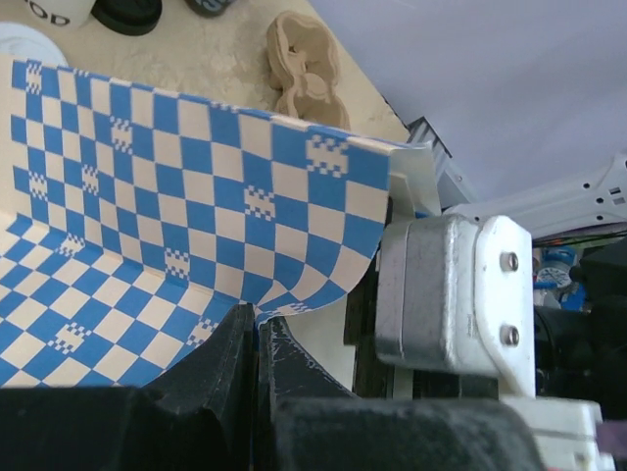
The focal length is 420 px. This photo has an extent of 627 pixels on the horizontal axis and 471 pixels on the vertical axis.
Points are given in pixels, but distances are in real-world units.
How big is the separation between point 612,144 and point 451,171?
24.8 cm

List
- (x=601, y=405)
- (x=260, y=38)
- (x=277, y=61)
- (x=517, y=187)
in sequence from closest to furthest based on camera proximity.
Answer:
(x=601, y=405)
(x=277, y=61)
(x=260, y=38)
(x=517, y=187)

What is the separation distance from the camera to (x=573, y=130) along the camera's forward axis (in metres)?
0.695

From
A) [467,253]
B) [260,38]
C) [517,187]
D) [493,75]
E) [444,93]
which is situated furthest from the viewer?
[517,187]

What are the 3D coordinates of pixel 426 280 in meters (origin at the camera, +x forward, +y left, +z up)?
(0.112, -0.029, -0.012)

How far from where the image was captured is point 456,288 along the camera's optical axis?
4.23 inches

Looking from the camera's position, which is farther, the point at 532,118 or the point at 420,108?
the point at 420,108

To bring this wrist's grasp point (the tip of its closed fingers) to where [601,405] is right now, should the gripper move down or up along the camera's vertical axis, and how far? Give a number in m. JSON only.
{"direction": "down", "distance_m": 0.034}

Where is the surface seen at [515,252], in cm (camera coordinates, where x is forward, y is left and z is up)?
(11.8, -5.4, -0.5)

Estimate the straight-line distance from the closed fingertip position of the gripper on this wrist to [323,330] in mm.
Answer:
427

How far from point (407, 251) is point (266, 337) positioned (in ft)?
0.148

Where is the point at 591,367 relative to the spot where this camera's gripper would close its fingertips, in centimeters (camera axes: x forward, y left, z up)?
(1.9, -12.4, -2.4)

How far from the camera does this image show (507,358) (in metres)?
0.107

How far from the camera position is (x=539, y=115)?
70.4 cm

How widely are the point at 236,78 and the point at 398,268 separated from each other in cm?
52.1

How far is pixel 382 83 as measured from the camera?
797 mm

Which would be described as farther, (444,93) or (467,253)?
(444,93)

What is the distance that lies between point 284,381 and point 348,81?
2.298ft

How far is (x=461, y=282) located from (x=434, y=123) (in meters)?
0.757

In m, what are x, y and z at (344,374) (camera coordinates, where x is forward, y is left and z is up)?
(0.565, -0.040, -0.185)

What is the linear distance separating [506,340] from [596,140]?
2.372ft

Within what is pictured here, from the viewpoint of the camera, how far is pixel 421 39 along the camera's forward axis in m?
0.704

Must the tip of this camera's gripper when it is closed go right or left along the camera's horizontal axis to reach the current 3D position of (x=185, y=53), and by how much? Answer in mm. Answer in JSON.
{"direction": "left", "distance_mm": 145}

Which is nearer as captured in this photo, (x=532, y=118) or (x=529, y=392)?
(x=529, y=392)

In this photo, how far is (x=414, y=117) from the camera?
81.7 centimetres

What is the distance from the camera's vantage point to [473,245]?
0.110 meters

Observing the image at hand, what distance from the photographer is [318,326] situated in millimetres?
559
